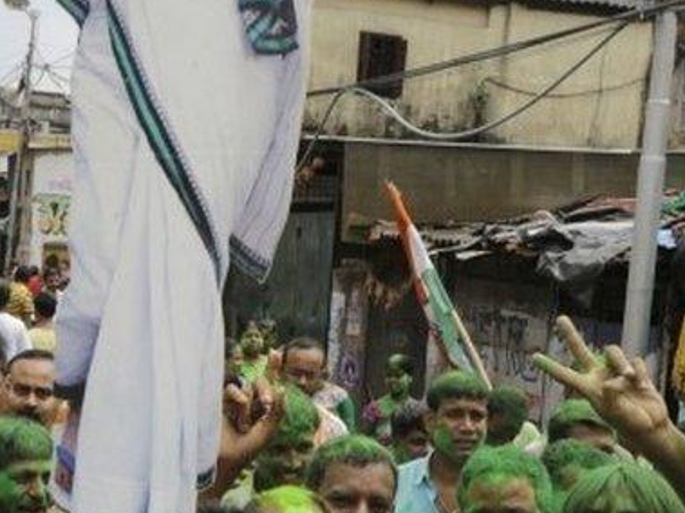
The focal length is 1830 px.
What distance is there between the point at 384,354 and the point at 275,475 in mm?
15443

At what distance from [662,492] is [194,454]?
1.52 meters

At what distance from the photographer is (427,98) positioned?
28.9 metres

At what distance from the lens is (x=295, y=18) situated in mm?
2718

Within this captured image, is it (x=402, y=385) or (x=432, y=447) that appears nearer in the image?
(x=432, y=447)

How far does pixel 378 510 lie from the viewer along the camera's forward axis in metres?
4.70

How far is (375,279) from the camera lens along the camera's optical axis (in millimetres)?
21260

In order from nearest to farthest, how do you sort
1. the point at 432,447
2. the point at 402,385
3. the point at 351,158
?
the point at 432,447, the point at 402,385, the point at 351,158

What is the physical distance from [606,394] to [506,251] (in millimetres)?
13528

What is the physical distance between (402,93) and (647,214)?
1648cm

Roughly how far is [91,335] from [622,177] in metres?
20.4

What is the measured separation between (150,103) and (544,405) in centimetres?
1391

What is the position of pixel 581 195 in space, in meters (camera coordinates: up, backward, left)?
(0.74, -22.41, -2.91)

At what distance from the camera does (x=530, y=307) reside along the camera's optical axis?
17.3m

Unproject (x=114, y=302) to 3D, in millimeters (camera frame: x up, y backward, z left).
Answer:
(-66, -2636, 327)

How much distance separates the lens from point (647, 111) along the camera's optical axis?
40.9 ft

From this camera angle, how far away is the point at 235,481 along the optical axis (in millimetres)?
4722

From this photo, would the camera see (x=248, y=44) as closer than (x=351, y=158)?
Yes

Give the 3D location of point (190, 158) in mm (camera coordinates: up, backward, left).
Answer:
(141, -2645, 218)

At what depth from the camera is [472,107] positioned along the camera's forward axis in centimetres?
2932

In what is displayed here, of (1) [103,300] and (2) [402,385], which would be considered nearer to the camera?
(1) [103,300]

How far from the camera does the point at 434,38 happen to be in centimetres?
2911

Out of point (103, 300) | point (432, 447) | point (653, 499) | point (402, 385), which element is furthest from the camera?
point (402, 385)
